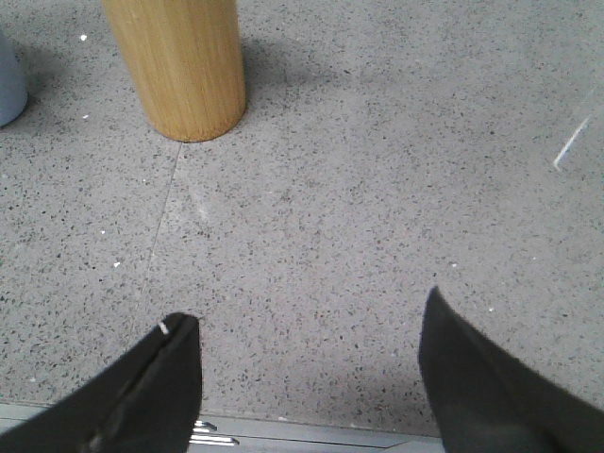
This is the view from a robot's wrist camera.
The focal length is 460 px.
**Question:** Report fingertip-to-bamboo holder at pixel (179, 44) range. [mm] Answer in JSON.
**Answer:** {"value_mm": 218}

